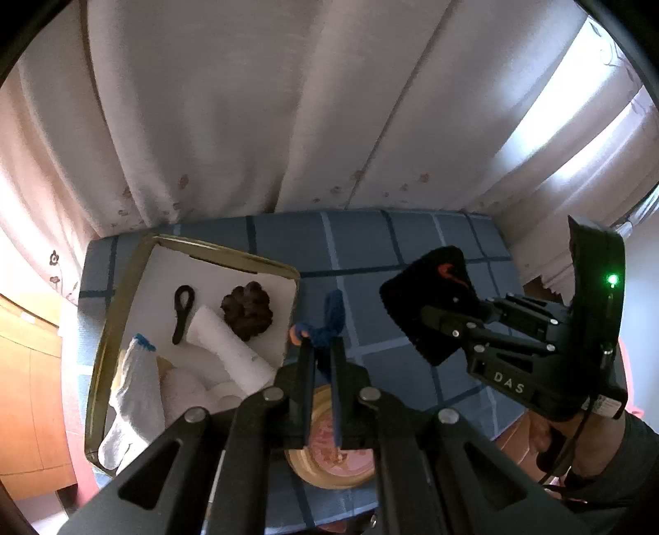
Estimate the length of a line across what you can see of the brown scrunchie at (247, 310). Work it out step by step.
Real span ≈ 5.7 cm
Opposite edges: (232, 289), (264, 332)
Span in the image = √((264 − 232)² + (332 − 289)²) = 54 px
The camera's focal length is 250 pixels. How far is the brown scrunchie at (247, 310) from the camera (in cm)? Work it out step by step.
Distance from the camera = focal length × real span / span in the image = 250 × 5.7 / 54 = 26.4 cm
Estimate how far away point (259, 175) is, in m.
0.296
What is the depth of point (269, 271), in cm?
28.7
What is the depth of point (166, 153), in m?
0.194
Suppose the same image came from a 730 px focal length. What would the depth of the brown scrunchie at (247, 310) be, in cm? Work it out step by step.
Distance from the camera = focal length × real span / span in the image = 730 × 5.7 / 54 = 77.1 cm
